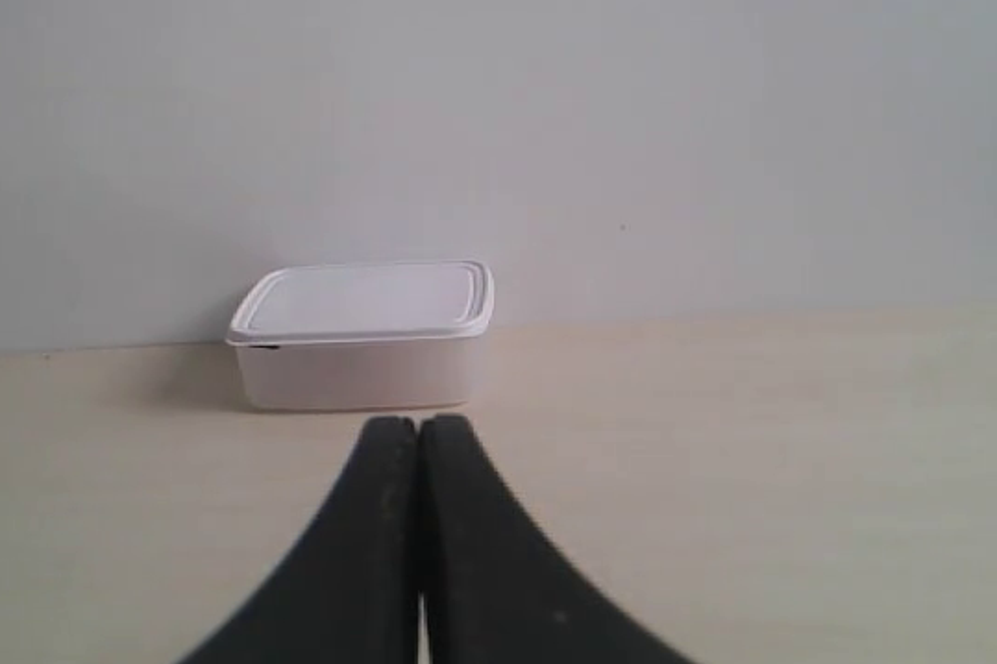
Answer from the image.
length the white container please
[mm]
My estimate is 169 mm.
Distance of the white container from the lens, in mm?
It's 592 mm away.
